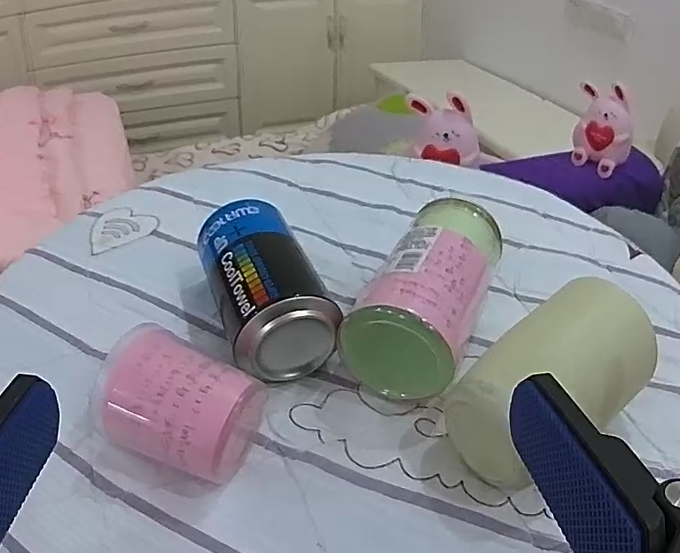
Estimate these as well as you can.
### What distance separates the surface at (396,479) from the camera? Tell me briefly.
Its depth is about 0.263 metres.

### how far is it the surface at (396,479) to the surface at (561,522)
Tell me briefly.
About 0.181 metres, straight-line.

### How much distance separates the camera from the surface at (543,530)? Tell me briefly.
The depth is 0.235 metres.

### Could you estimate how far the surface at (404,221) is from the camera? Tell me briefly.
Approximately 0.467 metres.

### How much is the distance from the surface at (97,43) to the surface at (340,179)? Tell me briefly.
That's roughly 1.623 metres.

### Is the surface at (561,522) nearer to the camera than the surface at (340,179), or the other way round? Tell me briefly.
The surface at (561,522) is closer to the camera.

